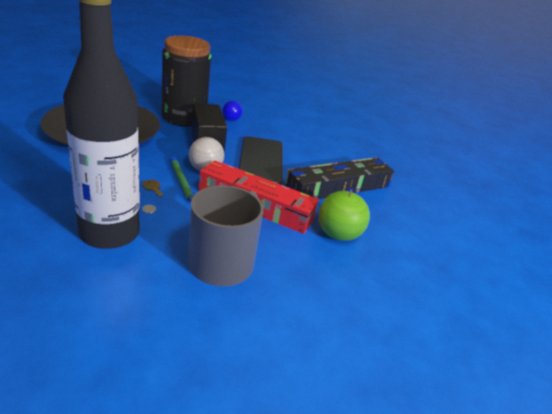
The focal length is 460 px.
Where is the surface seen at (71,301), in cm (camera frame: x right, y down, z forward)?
(-22.3, 10.3, 50.5)

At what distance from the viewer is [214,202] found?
58.1 centimetres

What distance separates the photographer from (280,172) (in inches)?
30.88

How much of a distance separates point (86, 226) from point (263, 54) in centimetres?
92.1

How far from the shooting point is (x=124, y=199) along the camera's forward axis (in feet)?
1.813

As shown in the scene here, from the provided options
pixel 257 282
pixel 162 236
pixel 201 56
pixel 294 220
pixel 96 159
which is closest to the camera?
pixel 96 159

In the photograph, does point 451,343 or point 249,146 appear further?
point 249,146

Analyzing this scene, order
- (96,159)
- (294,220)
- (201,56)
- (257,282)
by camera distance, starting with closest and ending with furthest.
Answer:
(96,159) < (257,282) < (294,220) < (201,56)

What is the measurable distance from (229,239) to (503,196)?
0.582 meters

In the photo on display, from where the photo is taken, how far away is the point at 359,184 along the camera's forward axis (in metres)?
0.774

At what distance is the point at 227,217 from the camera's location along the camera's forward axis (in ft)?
1.968

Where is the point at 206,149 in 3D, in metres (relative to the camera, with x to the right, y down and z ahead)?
(-0.109, -0.090, 0.727)

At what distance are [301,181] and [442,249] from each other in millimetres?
233

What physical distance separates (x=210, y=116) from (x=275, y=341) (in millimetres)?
436

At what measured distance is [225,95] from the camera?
3.433 feet

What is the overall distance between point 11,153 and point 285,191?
1.423 feet

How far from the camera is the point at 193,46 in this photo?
0.820 m

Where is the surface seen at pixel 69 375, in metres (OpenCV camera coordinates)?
(-0.193, 0.158, 0.434)

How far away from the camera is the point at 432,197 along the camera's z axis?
81.0 cm

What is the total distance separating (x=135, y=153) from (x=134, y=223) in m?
0.100

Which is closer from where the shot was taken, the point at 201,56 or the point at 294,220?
the point at 294,220

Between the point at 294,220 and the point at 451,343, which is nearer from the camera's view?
the point at 451,343

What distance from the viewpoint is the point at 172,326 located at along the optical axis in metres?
0.498
